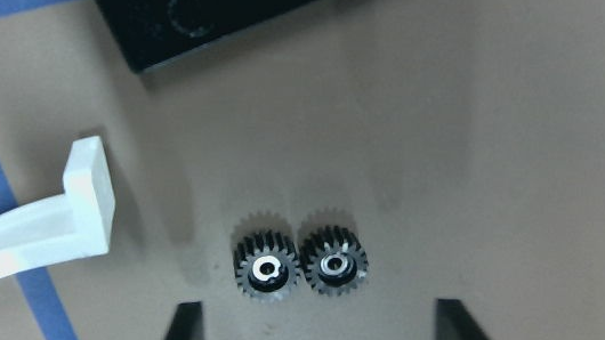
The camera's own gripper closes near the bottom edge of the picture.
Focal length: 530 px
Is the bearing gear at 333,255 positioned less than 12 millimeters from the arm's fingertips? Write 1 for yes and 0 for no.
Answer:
0
